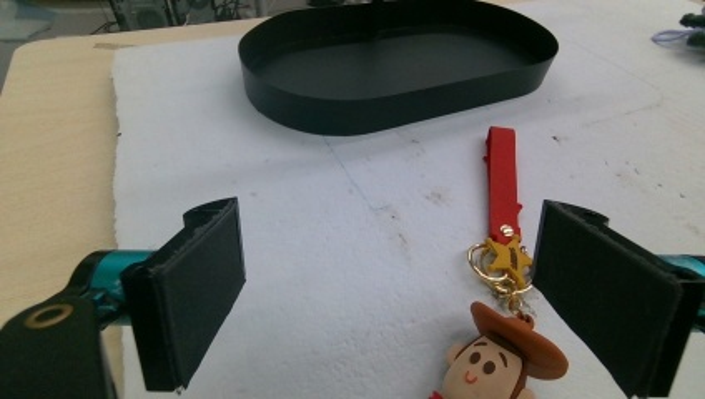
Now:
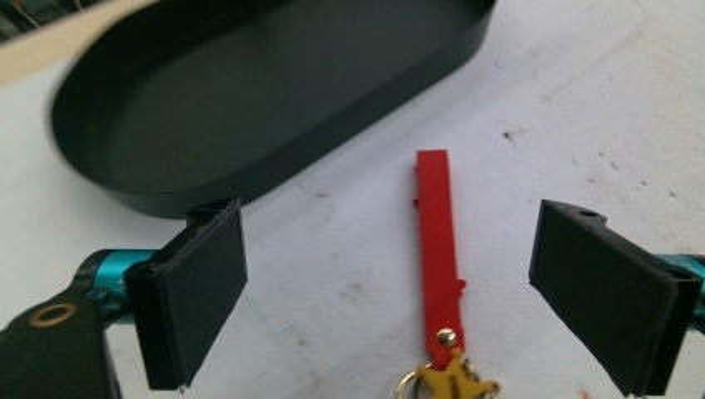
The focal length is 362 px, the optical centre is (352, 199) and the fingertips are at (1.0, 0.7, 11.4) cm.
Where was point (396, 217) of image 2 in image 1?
[470, 164]
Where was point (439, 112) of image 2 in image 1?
[505, 116]
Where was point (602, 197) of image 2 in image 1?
[627, 186]
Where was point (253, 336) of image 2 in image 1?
[357, 206]
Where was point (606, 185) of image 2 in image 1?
[630, 180]
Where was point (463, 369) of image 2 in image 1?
[520, 249]
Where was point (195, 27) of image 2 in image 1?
[329, 35]
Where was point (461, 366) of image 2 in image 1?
[518, 245]
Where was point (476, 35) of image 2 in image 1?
[537, 74]
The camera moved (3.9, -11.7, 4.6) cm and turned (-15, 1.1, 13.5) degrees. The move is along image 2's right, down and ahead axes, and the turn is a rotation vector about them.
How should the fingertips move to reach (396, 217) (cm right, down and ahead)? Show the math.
Match in image 1: (470, 164)
Lens distortion: small
Without the rotation = (470, 164) rotated by (15, -1.1, -13.5) degrees = (447, 36)
Disparity in y = 36 − 217 = -181 px
Pixels from centre = 36 − 199 = -163 px
Depth = (focal length × move down − pixels from centre × move ahead) ÷ disparity = (362 × (-11.7) − (-163) × 4.6) ÷ (-181) = (-4235.4 − (-749.8)) ÷ (-181) = -3485.6 ÷ (-181) = 19.3 cm
Right of the camera = (x − centre x) × depth ÷ focal length = (396 − 352) × 19.3 ÷ 362 = 2.3 cm
Down from the camera = (y − centre y) × depth ÷ focal length = (217 − 199) × 19.3 ÷ 362 = 1.0 cm
Offset = (right, down, depth) − fingertips = (2.3, 1.0, 19.3) − (1.0, 0.7, 11.4) = (1.3, 0.3, 7.9) cm
Between the fingers? no
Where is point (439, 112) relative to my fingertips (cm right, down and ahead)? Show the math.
Match in image 1: (505, 116)
Lens distortion: small
Without the rotation = (505, 116) rotated by (15, -1.1, -13.5) degrees = (476, -29)
Disparity in y = -29 − 112 = -141 px
Pixels from centre = -29 − 199 = -228 px
Depth = (focal length × move down − pixels from centre × move ahead) ÷ disparity = (362 × (-11.7) − (-228) × 4.6) ÷ (-141) = (-4235.4 − (-1048.8)) ÷ (-141) = -3186.6 ÷ (-141) = 22.6 cm
Right of the camera = (x − centre x) × depth ÷ focal length = (439 − 352) × 22.6 ÷ 362 = 5.4 cm
Down from the camera = (y − centre y) × depth ÷ focal length = (112 − 199) × 22.6 ÷ 362 = -5.4 cm
Offset = (right, down, depth) − fingertips = (5.4, -5.4, 22.6) − (1.0, 0.7, 11.4) = (4.4, -6.1, 11.2) cm
Between the fingers? no
